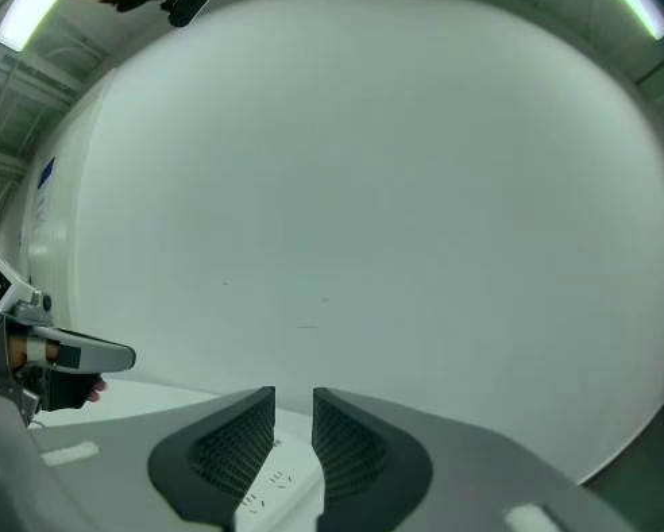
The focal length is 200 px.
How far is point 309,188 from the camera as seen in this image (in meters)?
0.369

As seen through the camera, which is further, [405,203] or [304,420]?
[405,203]

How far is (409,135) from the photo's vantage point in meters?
0.373

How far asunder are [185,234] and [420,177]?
484 mm

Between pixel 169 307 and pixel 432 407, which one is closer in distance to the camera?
pixel 432 407

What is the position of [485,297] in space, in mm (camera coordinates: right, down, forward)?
(290, 51, 346)

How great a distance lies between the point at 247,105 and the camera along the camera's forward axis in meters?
0.386

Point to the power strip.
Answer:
[277, 490]

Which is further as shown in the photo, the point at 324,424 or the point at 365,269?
the point at 365,269

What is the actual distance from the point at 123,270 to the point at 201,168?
0.346 m

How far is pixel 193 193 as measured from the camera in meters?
0.375

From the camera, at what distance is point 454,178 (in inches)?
14.34

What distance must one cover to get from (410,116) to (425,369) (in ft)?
1.613

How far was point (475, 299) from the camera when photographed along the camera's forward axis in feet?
1.138

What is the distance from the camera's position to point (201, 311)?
35.8 centimetres

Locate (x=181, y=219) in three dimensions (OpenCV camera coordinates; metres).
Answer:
(-0.324, -0.112, 0.372)

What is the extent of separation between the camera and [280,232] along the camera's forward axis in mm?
365

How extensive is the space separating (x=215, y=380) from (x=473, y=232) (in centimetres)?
59.6
